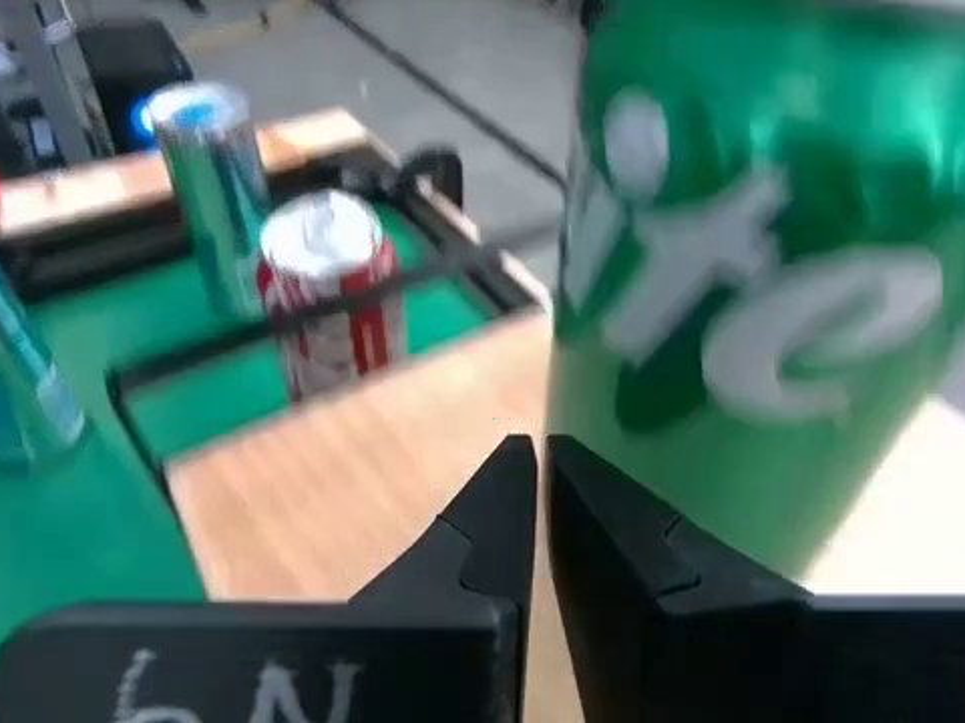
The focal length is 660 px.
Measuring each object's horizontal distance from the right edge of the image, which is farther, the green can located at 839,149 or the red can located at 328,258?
the red can

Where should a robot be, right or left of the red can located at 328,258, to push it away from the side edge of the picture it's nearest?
left

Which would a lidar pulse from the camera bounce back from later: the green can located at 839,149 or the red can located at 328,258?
the red can

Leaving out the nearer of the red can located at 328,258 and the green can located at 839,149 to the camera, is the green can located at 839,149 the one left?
no

